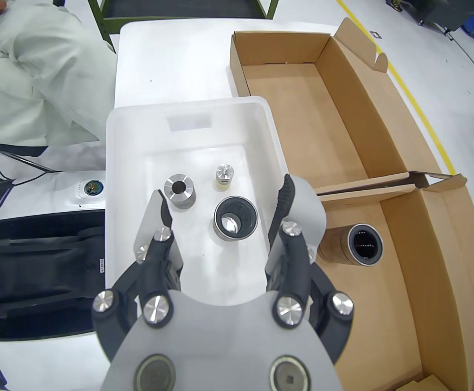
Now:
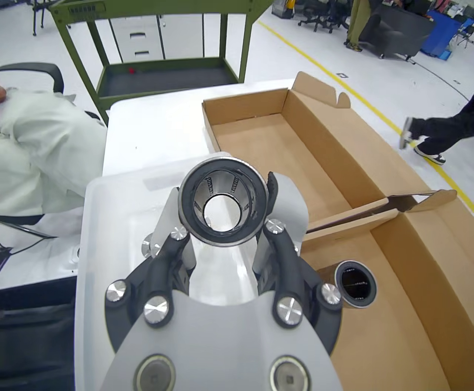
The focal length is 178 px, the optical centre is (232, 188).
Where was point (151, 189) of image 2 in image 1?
[173, 128]
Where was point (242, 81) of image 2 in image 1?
[270, 18]
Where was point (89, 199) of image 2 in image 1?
[111, 130]
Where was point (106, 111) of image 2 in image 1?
[111, 35]
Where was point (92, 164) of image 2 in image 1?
[101, 95]
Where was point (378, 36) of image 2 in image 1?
[423, 0]
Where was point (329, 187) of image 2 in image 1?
[350, 154]
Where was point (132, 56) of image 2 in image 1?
out of view
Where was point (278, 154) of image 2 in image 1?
[305, 111]
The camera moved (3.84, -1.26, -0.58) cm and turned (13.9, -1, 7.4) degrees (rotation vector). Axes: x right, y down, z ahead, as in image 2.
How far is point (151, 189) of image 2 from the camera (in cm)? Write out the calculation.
Match in image 1: (173, 128)
Lens distortion: small
With the camera's turn undone = (173, 128) rotated by (-13.9, 1, -7.4) degrees = (175, 181)
Parallax in x = 175 - 151 = 24 px
Pixels from centre = 175 - 232 = -57 px
Depth = (focal length * move right - pixels from centre * move ahead) / parallax = (178 * 3.84 - (-57) * (-0.58)) / 24 = (683.52 - 33.06) / 24 = 650.46 / 24 = 27.1 cm
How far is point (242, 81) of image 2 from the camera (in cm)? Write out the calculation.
Match in image 1: (270, 18)
Lens distortion: too large to triangulate
Estimated depth: about 80.6 cm
